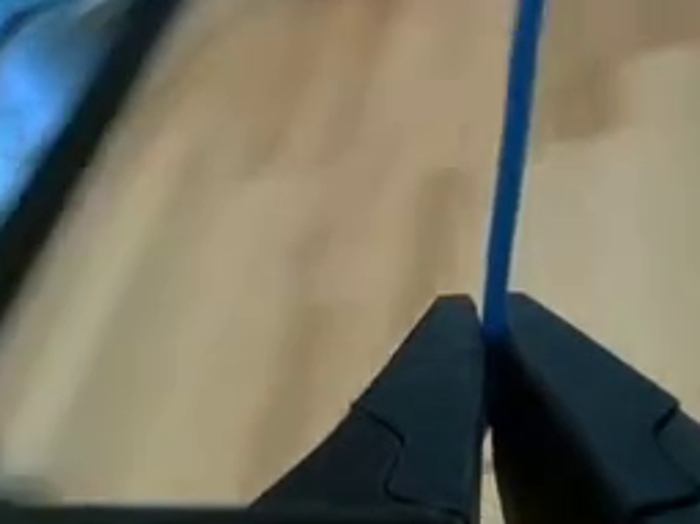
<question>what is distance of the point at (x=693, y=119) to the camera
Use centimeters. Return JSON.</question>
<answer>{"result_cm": 34.6}</answer>
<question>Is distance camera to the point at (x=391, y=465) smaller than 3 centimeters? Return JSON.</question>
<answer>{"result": false}</answer>
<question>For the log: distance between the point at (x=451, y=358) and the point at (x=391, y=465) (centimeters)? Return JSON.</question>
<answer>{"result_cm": 2.0}</answer>
